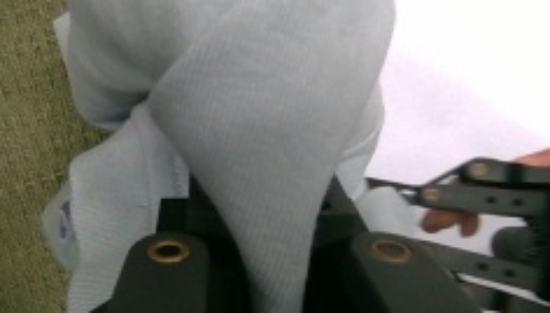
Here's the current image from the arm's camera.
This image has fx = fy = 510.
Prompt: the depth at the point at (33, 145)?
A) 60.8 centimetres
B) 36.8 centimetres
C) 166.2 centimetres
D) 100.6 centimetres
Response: B

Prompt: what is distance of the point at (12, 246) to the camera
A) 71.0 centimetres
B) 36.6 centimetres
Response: B

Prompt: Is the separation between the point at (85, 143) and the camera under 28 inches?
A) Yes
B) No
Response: A

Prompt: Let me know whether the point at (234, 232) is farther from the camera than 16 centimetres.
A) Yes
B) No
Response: B

